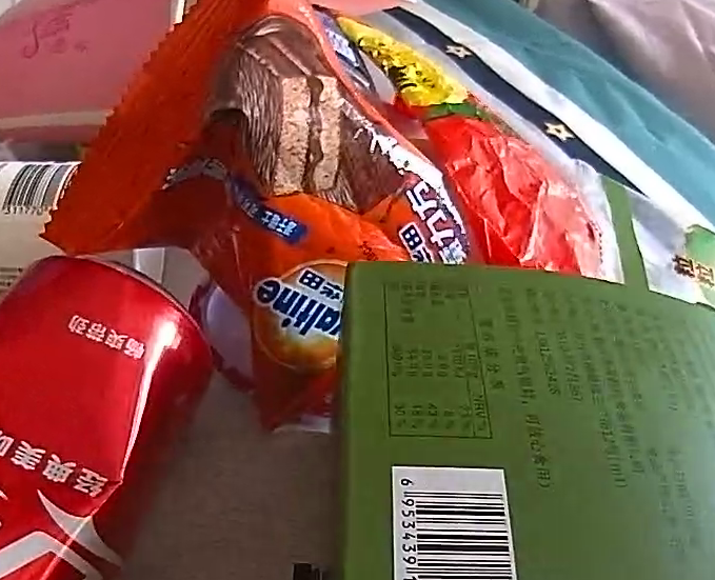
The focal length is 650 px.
Along the viewing direction, how far away is the point at (x=476, y=442)? I need it in m. Answer: Approximately 0.10 m
Taking 0.06 m as the threshold, is the point at (x=386, y=154) beyond it from the camera? Answer: Yes
Camera-to-point at (x=669, y=324) range? I need it in m. Answer: Approximately 0.13 m
I need to know if the point at (x=119, y=395) is closer than 0.08 m to the camera. Answer: No
Measure the straight-line distance from the point at (x=669, y=324) to the point at (x=386, y=154). I need it in m. Answer: Approximately 0.07 m
